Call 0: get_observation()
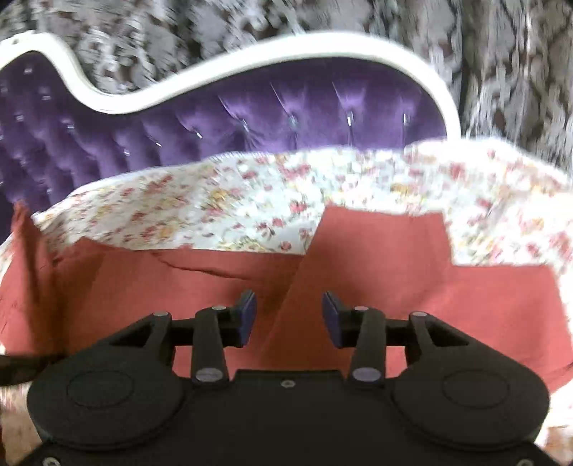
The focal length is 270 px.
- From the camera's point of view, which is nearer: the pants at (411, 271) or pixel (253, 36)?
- The pants at (411, 271) is in front.
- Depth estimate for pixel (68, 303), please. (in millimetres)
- It's 236 millimeters away.
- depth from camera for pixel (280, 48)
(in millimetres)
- Approximately 390 millimeters.
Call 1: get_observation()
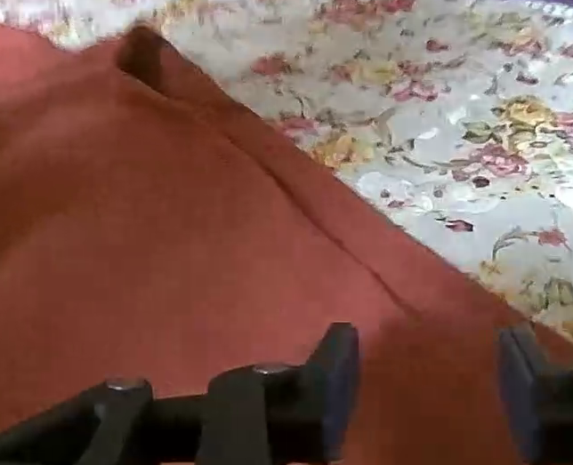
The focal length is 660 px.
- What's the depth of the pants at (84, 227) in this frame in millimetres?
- The camera is 255 millimeters from the pants at (84, 227).
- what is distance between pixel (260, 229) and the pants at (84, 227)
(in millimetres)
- Approximately 72 millimeters.
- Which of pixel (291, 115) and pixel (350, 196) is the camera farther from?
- Pixel (291, 115) is the more distant one.
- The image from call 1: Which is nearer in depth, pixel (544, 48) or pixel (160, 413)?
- Pixel (160, 413) is nearer the lens.
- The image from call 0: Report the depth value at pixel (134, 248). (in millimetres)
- 313 millimeters or so.
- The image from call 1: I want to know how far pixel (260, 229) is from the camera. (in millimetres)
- About 246 millimeters from the camera.
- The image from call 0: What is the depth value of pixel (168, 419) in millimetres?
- 39 millimeters from the camera.
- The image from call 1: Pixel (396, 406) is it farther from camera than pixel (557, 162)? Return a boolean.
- False
